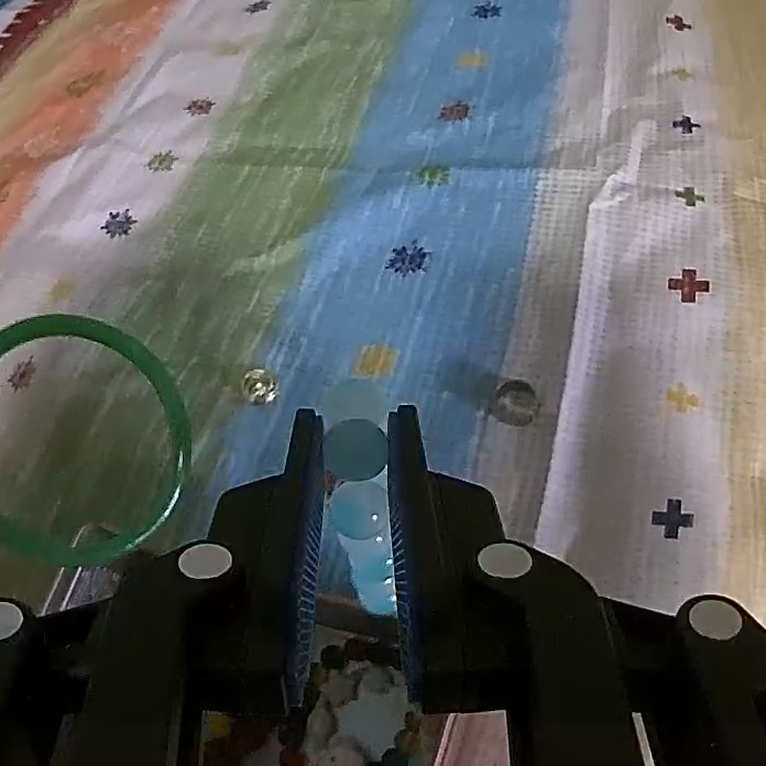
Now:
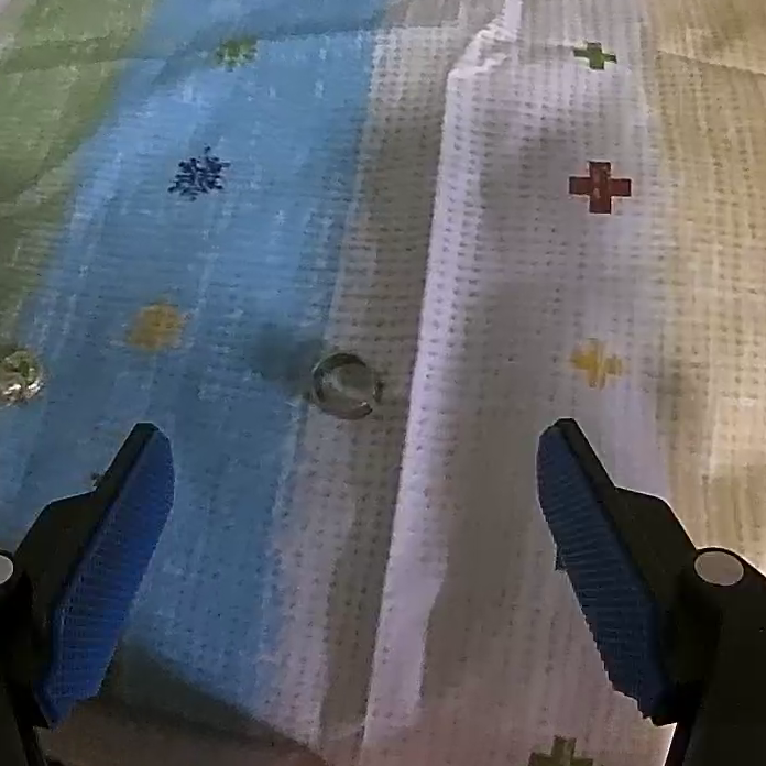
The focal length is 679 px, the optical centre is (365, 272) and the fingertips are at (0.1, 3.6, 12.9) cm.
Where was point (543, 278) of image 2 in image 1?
[648, 344]
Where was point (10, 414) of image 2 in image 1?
[249, 413]
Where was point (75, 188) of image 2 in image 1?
[305, 260]
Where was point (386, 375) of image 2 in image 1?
[543, 398]
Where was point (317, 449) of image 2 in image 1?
[493, 444]
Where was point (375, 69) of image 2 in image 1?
[538, 198]
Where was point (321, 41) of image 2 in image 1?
[499, 174]
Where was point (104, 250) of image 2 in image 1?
[330, 307]
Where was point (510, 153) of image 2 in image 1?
[629, 262]
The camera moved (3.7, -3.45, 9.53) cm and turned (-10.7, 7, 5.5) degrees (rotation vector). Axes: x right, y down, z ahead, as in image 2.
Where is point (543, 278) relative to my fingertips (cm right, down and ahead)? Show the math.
Same point in image 1: (648, 344)
Lens distortion: noticeable, but triangulation still works here
Without the rotation = (648, 344) rotated by (10.7, -7, -5.5) degrees = (554, 194)
Disparity in y = 194 - 278 = -84 px
Pixels from centre = 194 - 272 = -78 px
Depth = (focal length * move down - pixels from centre * move ahead) / disparity = (679 * (-3.45) - (-78) * 9.53) / (-84) = (-2342.55 - (-743.34)) / (-84) = -1599.21 / (-84) = 19.0 cm
Right of the camera = (x - centre x) * depth / focal length = (543 - 365) * 19.0 / 679 = 5.0 cm
Down from the camera = (y - centre y) * depth / focal length = (278 - 272) * 19.0 / 679 = 0.2 cm
From the fingertips = (right, down, depth) - fingertips = (5.0, 0.2, 19.0) - (0.1, 3.6, 12.9) = (4.9, -3.4, 6.1) cm
Is that point where the fingertips would close? no
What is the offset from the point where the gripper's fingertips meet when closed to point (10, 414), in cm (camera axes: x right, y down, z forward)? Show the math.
Same point in image 1: (249, 413)
Lens distortion: too large to triangulate
Depth: about 21.0 cm
Right of the camera: about -12.4 cm
Down from the camera: about 4.9 cm
From the fingertips = (right, down, depth) - fingertips = (-12.4, 4.9, 21.0) - (0.1, 3.6, 12.9) = (-12.5, 1.3, 8.1) cm
Is that point where the fingertips would close? no
